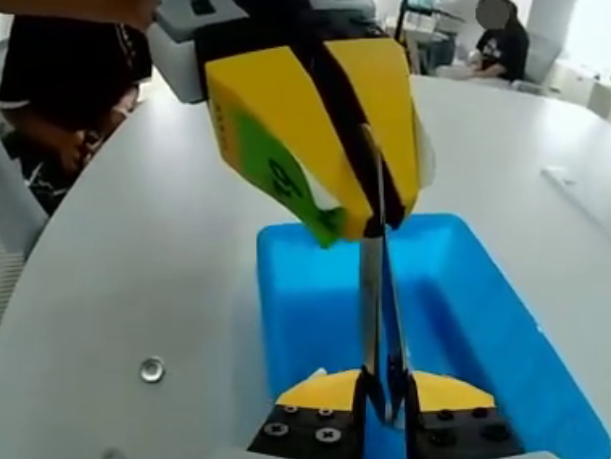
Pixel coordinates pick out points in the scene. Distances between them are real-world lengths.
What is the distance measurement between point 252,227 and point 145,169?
16.2 centimetres

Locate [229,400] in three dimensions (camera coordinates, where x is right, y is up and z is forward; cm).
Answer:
(-4.3, -8.7, 15.9)

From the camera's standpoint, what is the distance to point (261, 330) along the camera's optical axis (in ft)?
0.636

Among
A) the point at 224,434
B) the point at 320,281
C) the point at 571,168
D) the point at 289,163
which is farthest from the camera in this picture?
the point at 571,168

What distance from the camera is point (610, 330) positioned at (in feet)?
0.560

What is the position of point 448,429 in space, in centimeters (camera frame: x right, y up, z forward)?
(3.3, -5.2, 7.0)

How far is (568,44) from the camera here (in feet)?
9.076

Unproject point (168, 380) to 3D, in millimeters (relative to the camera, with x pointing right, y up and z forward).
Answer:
(-80, -81, 165)

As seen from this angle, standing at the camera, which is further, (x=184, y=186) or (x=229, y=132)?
(x=184, y=186)

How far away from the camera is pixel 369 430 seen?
144 millimetres

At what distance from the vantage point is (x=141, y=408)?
15.0 centimetres

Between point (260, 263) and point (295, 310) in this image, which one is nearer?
point (260, 263)

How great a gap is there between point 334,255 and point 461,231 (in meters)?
0.077

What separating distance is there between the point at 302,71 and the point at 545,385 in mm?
159

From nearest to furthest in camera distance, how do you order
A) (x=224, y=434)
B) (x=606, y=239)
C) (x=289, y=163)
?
1. (x=289, y=163)
2. (x=224, y=434)
3. (x=606, y=239)

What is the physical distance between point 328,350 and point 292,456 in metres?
0.119

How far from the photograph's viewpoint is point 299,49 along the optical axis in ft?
0.268

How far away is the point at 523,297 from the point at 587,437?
0.137 metres

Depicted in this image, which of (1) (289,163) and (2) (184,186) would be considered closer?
(1) (289,163)

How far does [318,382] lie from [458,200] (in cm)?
26.1

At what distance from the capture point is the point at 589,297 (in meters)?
0.199

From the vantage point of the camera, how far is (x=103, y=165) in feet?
1.142

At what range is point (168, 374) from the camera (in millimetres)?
168
